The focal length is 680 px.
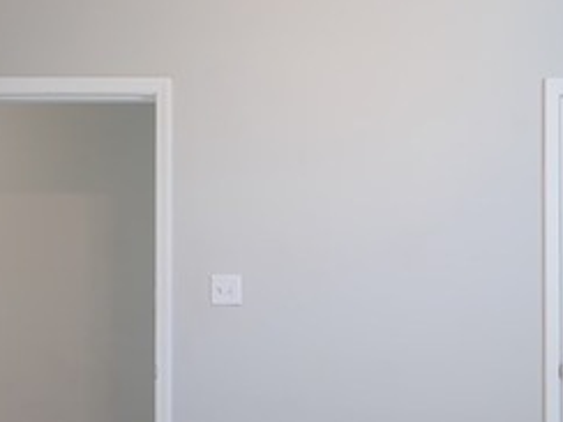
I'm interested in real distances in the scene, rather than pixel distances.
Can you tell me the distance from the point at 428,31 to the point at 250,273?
1205mm

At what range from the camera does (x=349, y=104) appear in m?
2.83

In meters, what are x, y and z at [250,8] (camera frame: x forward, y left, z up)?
(2.92, 0.11, 0.79)

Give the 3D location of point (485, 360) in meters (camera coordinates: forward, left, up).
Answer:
(2.61, -0.82, -0.60)

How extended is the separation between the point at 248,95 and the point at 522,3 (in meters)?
1.16

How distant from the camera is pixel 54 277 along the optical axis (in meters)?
4.16

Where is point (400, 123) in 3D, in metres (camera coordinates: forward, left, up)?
(2.80, -0.49, 0.34)

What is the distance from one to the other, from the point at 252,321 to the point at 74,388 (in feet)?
5.92

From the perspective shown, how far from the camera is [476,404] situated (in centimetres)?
259

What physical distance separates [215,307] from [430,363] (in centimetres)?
89

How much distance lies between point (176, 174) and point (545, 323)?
160cm

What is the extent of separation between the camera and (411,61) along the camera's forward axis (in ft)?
9.28

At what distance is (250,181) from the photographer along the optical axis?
282 centimetres

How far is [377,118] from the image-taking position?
2808mm

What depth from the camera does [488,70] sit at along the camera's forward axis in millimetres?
2791

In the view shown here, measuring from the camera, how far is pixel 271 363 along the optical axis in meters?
2.70

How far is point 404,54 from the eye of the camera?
2.84 m

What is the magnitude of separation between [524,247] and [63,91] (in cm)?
195
